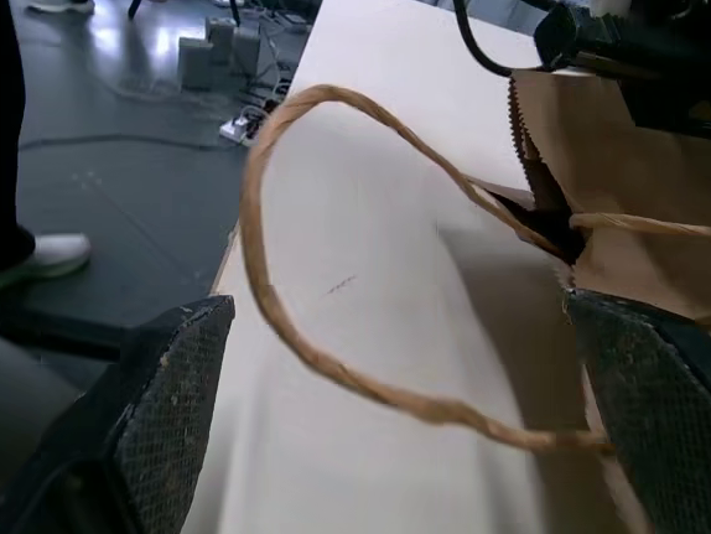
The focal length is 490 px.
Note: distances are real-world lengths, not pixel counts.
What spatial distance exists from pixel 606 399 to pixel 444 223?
0.472ft

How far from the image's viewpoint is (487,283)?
0.666 ft

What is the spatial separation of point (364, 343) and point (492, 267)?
0.079 metres

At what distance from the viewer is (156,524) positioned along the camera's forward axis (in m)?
0.066

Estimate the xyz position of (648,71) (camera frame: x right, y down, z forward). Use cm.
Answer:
(8.0, -5.3, 13.2)

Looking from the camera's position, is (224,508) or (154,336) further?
(224,508)

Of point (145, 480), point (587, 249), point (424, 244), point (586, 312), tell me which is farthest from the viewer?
point (424, 244)

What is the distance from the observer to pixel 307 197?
211 millimetres

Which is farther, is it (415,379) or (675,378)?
(415,379)

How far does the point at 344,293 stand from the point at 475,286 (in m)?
0.057

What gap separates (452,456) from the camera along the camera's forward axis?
139mm

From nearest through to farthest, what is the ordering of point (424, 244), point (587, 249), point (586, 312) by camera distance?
point (586, 312) → point (587, 249) → point (424, 244)

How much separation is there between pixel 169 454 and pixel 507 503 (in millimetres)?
100

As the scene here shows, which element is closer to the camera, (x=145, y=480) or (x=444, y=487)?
(x=145, y=480)

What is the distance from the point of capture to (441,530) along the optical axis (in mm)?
124

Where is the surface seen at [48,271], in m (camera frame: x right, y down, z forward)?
(-0.651, 0.011, 1.018)

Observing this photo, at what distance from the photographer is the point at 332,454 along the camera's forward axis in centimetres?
13.1

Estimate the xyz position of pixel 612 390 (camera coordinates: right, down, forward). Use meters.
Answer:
(0.045, 0.022, 0.086)

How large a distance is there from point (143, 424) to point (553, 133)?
0.469ft

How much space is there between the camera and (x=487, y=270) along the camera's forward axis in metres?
0.209

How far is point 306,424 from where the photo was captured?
135 mm

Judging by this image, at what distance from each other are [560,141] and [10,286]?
1.142 metres

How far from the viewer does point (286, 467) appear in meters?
0.126
